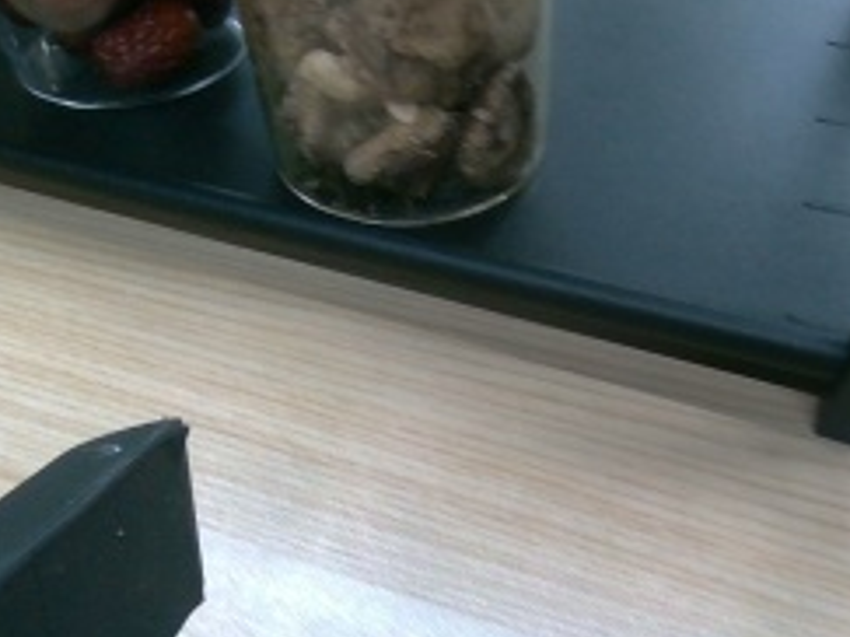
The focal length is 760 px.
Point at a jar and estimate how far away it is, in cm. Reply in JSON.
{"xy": [397, 54], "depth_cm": 14.2}
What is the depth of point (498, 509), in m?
0.132
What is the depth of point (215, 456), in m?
0.138
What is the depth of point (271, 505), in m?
0.132
